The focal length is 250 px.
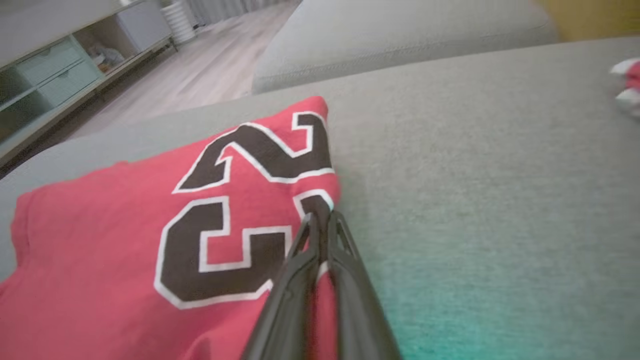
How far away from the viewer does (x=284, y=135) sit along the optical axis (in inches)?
4.49

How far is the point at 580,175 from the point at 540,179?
0.063 feet

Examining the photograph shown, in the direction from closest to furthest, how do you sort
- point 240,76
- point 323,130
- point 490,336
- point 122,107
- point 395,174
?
point 490,336
point 323,130
point 395,174
point 240,76
point 122,107

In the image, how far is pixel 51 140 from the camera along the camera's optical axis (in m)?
1.62

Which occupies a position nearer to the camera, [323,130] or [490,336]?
[490,336]

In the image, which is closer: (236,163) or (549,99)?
(236,163)

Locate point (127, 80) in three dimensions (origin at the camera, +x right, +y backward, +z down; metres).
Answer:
(-1.783, -2.212, -1.102)

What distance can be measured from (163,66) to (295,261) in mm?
2820

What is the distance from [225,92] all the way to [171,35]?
5.669 ft

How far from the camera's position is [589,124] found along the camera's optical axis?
0.455 ft

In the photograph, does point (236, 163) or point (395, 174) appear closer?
point (236, 163)

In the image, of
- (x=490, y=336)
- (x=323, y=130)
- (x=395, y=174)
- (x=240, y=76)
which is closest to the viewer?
(x=490, y=336)

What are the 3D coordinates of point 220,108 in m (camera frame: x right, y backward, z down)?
(-0.119, -0.291, -0.108)

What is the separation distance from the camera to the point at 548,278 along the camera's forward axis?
0.308 feet

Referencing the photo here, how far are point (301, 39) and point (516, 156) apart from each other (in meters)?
0.47

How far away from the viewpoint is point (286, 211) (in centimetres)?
10.1

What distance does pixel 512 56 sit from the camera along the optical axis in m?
0.23

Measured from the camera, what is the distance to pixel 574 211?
108 mm

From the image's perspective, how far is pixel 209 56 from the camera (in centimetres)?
200.8

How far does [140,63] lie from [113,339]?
128.85 inches

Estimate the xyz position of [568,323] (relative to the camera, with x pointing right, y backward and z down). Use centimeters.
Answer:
(8.9, -8.3, 4.4)

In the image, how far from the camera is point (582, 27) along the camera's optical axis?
34.4 centimetres

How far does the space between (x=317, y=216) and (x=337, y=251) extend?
0.02m
